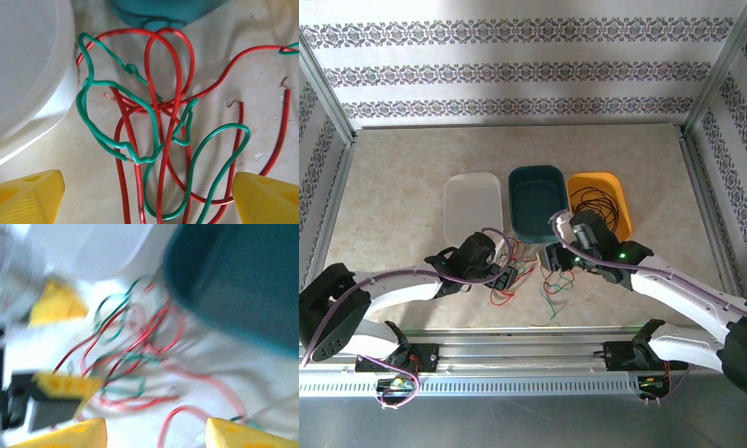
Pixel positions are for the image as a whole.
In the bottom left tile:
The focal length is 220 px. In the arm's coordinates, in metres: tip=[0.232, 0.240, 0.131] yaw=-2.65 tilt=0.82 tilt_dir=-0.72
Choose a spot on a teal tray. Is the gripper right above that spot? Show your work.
Teal tray: pixel (257, 275)
Spot straight below the gripper: (203, 421)
Offset right in the image: about 0.063 m
Offset up in the image: about 0.137 m
Image right, in the arm's axes = (cos(yaw), sin(yaw)) = (cos(-2.65), sin(-2.65)) = (-0.882, -0.472)
Image up, in the arm's axes = (-sin(yaw), cos(yaw)) = (0.472, -0.882)
Move = offset right * image right + offset up * image up = 0.063 * (-0.882, -0.472) + 0.137 * (0.472, -0.882) = (0.009, -0.151) m
Goal = tip + move = (0.232, 0.240) + (0.009, -0.151) = (0.241, 0.089) m
Distance to move = sqrt(0.009^2 + (-0.151)^2) = 0.151 m
Lined up (within 0.02 m)? 0.151 >= 0.02, so no
